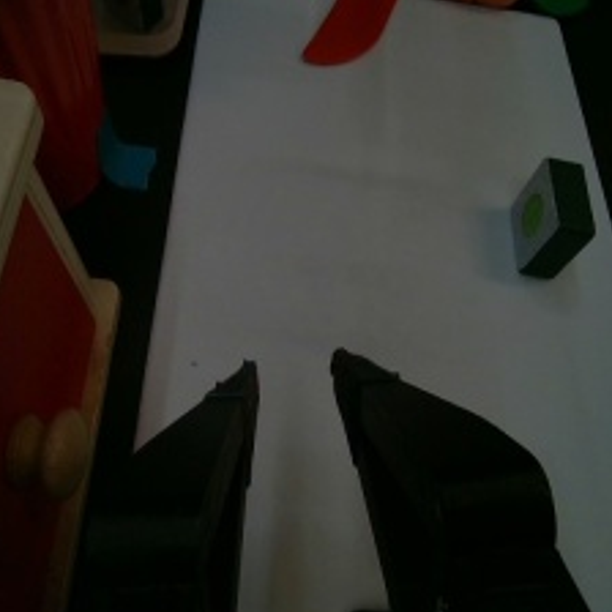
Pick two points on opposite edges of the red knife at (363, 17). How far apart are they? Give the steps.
Actual size ≈ 3.7 cm
Edges: (336, 1), (383, 29)
Size in the image = √((383 − 336)² + (29 − 1)²) = 55 px
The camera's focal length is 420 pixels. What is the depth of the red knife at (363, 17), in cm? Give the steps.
Depth = focal length × actual size ÷ size in the image = 420 × 3.7 ÷ 55 = 28.3 cm
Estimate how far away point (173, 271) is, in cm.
22.0
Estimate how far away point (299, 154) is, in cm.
25.1
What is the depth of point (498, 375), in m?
0.22
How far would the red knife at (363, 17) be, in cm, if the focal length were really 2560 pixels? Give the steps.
Depth = focal length × actual size ÷ size in the image = 2560 × 3.7 ÷ 55 = 172.2 cm
